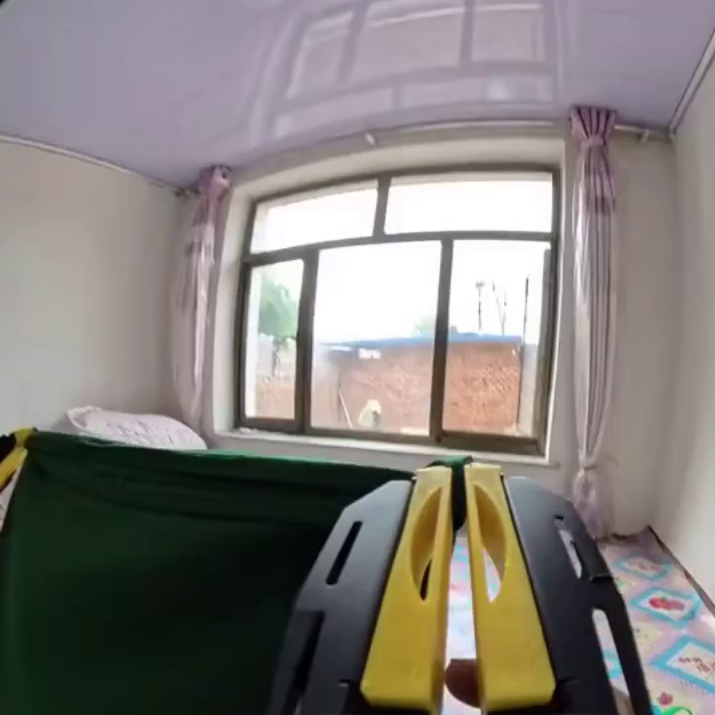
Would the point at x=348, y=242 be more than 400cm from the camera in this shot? no
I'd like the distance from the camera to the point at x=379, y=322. ~290.4cm
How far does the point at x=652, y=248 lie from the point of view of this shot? ~196.0cm
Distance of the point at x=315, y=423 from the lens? ~306.2cm
